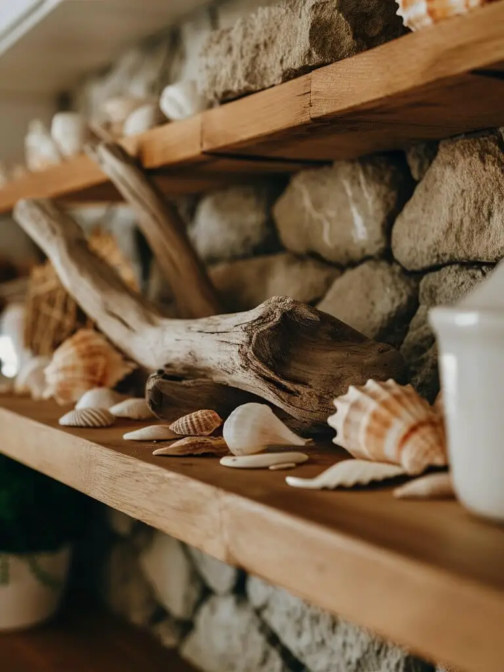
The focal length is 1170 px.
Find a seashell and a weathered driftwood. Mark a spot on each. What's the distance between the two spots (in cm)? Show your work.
Seashell: pixel (389, 426), depth ≈ 89.9 cm
Weathered driftwood: pixel (218, 343), depth ≈ 109.0 cm
Offset in the image plane ≈ 15.0 cm
Depth offset = 109.0 − 89.9 = 19.1 cm
Total distance = √(offset in the image plane² + depth offset²) = √(15.0² + 19.1²) = 24.3 cm
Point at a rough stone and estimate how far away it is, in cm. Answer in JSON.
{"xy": [343, 208], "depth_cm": 123.1}
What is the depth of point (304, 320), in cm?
105.1
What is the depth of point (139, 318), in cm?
127.5
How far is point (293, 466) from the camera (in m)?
0.953
